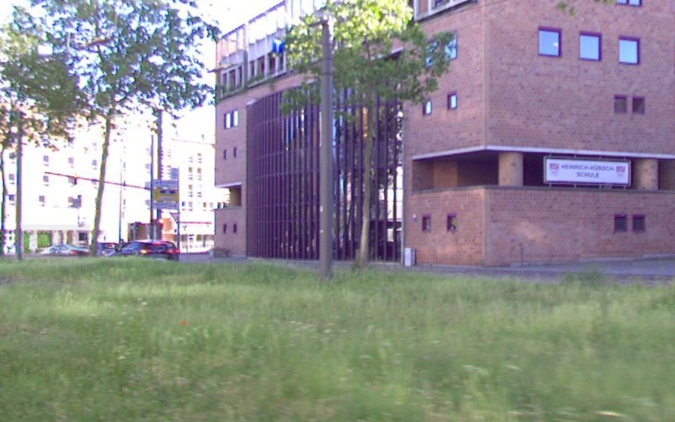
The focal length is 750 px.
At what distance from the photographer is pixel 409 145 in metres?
45.1

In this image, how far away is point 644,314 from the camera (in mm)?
10580

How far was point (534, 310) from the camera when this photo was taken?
12377 millimetres

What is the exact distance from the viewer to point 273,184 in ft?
178

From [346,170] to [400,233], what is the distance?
5.96 m

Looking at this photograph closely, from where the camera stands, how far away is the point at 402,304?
1480 cm

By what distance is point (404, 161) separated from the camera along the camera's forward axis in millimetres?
45491

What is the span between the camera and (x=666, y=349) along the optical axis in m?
8.27

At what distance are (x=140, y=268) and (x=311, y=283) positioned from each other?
11482mm

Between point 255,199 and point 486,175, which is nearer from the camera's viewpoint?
point 486,175

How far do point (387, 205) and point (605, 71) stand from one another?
15.2 metres

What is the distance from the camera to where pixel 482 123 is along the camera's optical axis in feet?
128

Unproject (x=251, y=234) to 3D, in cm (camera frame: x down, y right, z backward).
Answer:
(179, -631, -5899)

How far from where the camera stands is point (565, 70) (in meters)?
40.0

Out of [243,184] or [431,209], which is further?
[243,184]

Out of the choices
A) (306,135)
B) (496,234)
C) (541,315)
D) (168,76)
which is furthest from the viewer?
(306,135)

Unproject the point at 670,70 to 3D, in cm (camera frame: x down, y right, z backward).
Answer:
(-797, 1929, -4163)

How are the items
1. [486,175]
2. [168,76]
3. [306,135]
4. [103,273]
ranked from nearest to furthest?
[103,273] → [168,76] → [486,175] → [306,135]

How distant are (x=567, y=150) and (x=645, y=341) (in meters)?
33.0

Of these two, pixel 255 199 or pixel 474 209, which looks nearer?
pixel 474 209

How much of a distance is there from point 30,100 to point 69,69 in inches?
147

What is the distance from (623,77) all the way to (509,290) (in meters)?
28.8

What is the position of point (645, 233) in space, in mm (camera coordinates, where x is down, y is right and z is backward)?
(1211, 17551, -40990)
